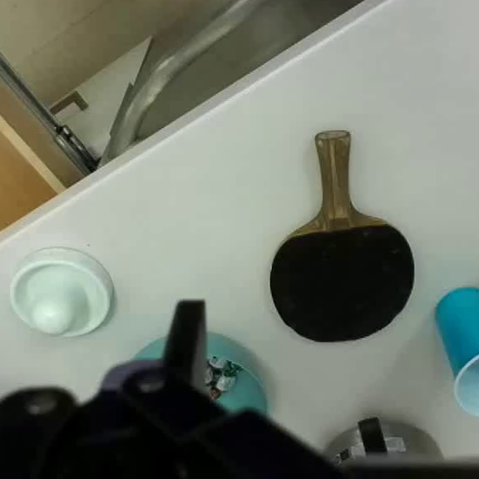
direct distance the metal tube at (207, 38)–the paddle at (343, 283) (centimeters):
29
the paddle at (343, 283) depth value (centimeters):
66
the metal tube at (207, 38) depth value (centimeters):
61
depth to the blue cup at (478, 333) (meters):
0.62
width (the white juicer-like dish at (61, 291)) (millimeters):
103
